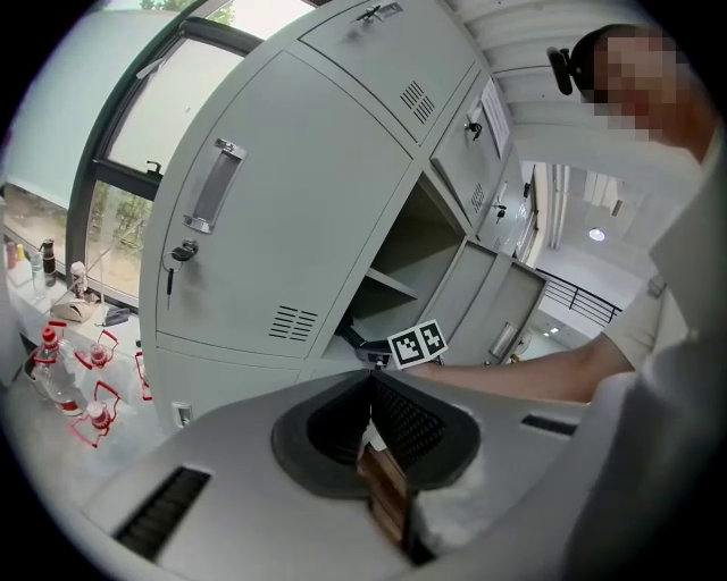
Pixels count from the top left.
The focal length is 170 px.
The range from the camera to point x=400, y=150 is 23.2 centimeters.
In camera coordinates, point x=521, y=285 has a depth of 34.9 centimeters.
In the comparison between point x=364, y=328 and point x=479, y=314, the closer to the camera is point x=479, y=314.
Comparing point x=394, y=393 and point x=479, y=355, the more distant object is point x=479, y=355.
